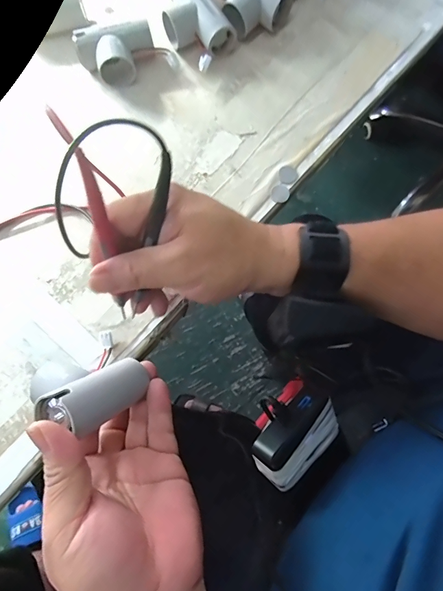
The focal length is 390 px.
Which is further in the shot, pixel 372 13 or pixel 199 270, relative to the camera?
pixel 372 13

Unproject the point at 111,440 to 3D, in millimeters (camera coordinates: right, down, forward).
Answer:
(-84, 111, 294)

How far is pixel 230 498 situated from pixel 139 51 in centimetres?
45.3

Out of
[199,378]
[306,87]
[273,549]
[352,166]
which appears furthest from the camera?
[352,166]

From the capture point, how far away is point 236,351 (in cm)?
106.9

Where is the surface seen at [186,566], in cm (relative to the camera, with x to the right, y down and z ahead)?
(-1.9, 15.3, 21.7)

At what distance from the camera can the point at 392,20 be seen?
41.4cm

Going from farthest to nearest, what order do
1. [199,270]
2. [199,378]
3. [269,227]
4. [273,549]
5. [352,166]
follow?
[352,166], [199,378], [273,549], [269,227], [199,270]

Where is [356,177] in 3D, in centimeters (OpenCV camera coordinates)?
(45.5, -40.0, 130.2)

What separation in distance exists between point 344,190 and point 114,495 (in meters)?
1.282

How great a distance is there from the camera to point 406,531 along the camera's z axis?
0.735 feet

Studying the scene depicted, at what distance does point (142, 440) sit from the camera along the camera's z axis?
0.916 feet

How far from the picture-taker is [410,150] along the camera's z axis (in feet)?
3.918

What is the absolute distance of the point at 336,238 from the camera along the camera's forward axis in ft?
0.876

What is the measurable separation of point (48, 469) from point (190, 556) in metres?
0.095

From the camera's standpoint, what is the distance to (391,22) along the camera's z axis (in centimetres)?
41.3

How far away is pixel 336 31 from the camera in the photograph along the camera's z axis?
16.01 inches

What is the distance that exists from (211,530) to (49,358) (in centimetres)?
21.3

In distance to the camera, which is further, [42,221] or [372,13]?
[372,13]

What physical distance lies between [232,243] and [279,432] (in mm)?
142

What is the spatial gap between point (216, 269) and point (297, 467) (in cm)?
16.3

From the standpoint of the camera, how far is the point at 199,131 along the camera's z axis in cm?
38.0

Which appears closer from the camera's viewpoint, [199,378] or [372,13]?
[372,13]
